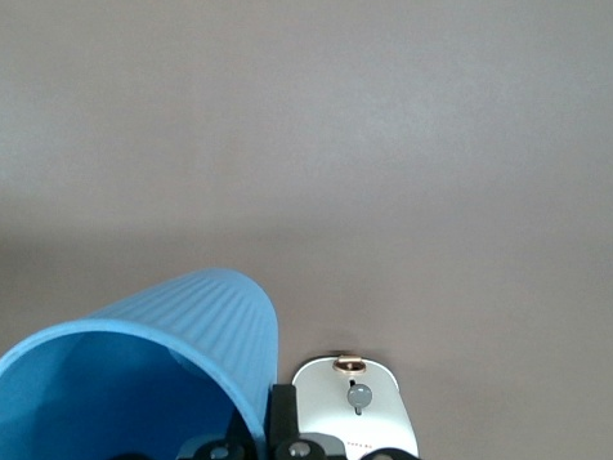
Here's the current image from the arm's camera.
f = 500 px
- pixel (13,17) / pixel (235,219) distance (centimetres): 35
- pixel (50,330) depth estimate (centimetres): 13
- pixel (501,352) → pixel (276,13) length (centimetres): 50
- depth at pixel (276,13) (centimetres): 57
